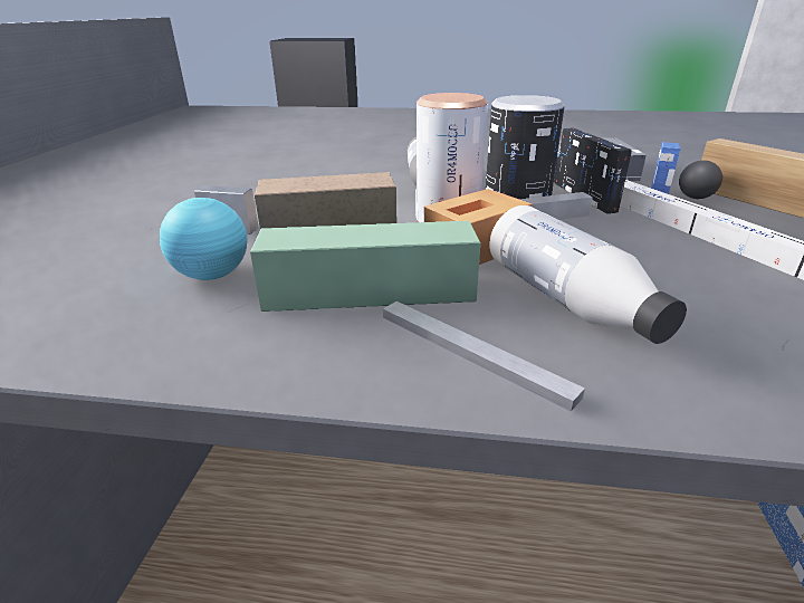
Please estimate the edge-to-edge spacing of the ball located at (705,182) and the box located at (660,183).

0.008 m.

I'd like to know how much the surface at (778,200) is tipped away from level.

90 deg.

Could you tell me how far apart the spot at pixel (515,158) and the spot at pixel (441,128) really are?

0.105 m.

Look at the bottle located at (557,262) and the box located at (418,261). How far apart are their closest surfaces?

0.021 m.

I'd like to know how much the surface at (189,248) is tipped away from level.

79 deg.

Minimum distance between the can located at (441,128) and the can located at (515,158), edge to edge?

0.031 m.

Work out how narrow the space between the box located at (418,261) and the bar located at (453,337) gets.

0.006 m.

